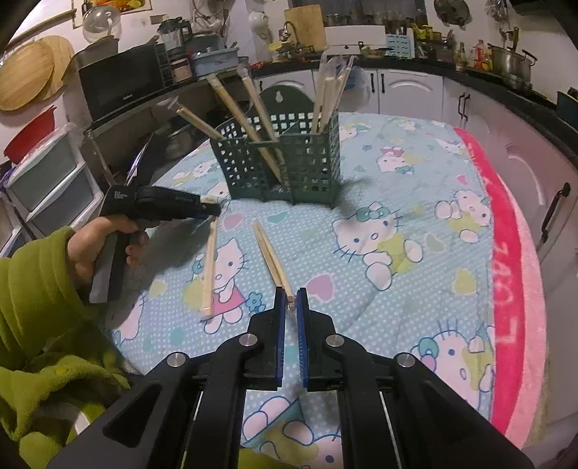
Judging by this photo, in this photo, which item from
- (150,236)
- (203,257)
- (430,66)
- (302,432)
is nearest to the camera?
(302,432)

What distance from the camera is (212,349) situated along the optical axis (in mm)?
189

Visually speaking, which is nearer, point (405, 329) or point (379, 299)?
point (405, 329)

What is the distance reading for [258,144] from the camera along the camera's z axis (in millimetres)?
287

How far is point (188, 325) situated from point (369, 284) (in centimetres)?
19.0

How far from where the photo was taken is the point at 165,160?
101.7 centimetres

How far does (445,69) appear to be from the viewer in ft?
2.658

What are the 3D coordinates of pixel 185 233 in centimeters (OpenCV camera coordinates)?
(-15.8, -0.2, 32.7)

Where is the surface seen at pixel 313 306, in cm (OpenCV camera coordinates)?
(2.4, 6.8, 21.1)

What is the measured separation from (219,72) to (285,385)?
5.088ft

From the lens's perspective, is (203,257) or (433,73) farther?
(433,73)

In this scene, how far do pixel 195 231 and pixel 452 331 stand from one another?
0.348 metres

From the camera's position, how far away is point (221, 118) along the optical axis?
4.487ft

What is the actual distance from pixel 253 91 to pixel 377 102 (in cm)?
123.3

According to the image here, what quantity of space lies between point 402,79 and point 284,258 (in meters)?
1.373

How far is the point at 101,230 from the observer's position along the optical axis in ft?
0.636

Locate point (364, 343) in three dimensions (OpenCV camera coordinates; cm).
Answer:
(6.4, 9.3, 17.3)

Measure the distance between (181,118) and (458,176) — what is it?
1.330 meters

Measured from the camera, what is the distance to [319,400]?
0.144 meters

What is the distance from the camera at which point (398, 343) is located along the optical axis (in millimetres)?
166

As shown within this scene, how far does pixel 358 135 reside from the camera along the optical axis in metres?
0.486

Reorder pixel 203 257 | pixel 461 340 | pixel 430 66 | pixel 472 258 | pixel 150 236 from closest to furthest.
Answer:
pixel 461 340
pixel 472 258
pixel 203 257
pixel 150 236
pixel 430 66

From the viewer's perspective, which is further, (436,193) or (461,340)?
(436,193)
